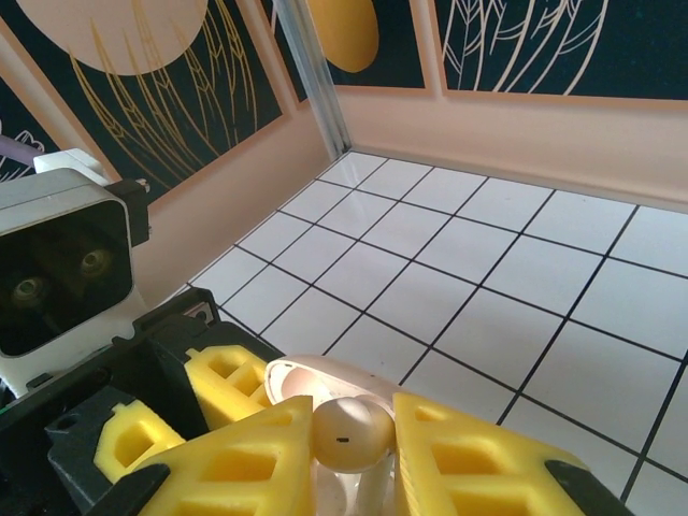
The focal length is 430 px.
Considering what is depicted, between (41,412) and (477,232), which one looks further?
(477,232)

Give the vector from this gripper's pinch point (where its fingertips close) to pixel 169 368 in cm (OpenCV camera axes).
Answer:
(-6.5, 0.4, 5.9)

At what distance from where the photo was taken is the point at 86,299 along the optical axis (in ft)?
0.43

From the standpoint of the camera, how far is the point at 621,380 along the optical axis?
37.1 centimetres

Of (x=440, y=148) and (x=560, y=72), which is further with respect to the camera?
(x=440, y=148)

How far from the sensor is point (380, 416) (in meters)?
0.09

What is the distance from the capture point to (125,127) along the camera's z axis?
626mm

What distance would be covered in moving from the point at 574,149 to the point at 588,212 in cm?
10.0

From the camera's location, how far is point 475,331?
1.488 ft

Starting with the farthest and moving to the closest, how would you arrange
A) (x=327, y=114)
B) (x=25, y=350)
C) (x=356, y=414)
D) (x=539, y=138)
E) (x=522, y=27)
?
(x=327, y=114) > (x=539, y=138) > (x=522, y=27) > (x=25, y=350) > (x=356, y=414)

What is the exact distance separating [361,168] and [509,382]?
1.609ft

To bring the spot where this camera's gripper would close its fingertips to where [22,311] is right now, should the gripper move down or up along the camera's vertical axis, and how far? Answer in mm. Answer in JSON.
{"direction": "up", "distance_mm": 21}

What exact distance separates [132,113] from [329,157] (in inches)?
15.77

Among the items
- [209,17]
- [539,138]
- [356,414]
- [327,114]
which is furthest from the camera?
[327,114]

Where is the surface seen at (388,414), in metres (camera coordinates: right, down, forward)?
(0.009, 0.031, 0.087)

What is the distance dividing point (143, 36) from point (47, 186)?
2.019 ft

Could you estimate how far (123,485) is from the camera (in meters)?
0.06

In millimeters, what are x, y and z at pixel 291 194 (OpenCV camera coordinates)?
(-97, -128, 796)

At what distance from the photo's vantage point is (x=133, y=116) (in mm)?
629

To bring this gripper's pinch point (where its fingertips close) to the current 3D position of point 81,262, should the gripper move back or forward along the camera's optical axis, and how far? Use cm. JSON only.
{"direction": "forward", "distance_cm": 2.9}

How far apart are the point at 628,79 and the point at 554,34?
98 millimetres

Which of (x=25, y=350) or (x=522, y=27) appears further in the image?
(x=522, y=27)

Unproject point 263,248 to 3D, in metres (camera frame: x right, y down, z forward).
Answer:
(-0.129, -0.022, 0.687)

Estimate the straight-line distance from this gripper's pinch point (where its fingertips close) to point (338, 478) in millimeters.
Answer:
16

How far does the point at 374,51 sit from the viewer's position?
2.291 ft

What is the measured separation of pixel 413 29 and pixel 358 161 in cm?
24.9

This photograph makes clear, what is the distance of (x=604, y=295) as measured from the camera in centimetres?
43.7
